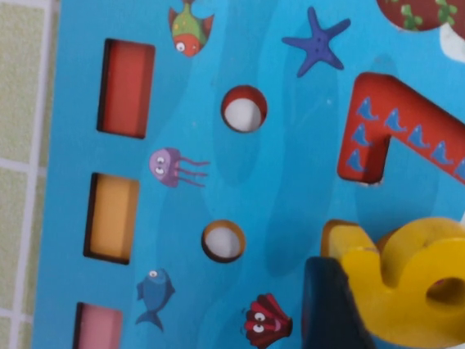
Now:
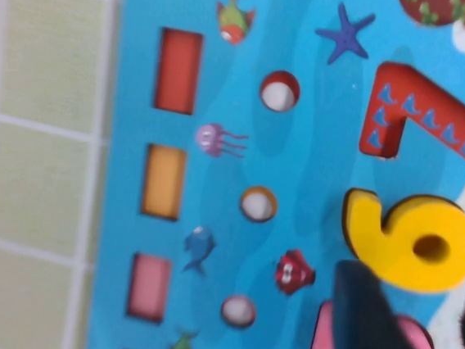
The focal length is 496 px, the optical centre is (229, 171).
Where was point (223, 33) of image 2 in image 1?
[177, 45]
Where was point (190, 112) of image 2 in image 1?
[142, 136]
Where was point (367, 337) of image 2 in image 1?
on the gripper
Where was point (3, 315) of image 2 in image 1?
out of view
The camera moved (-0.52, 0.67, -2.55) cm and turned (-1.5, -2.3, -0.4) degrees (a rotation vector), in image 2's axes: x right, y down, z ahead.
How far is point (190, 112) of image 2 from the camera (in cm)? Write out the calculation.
In image 1: (142, 136)
Lens distortion: small
With the camera's turn undone = (142, 136) rotated by (1.5, 2.3, 0.4) degrees = (163, 123)
Shift in x = 163 - 190 = -27 px
Pixels from centre = 163 - 229 = -66 px
Depth = (focal length · move right - pixels from centre · move ahead) / shift = (496 · (-0.52) - (-66) · (-2.55)) / (-27) = (-257.92 - 168.3) / (-27) = -426.22 / (-27) = 15.8 cm
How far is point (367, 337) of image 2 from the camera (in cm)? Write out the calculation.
In image 1: it moves with the camera, so can't triangulate
Depth by eye ≈ 8.0 cm
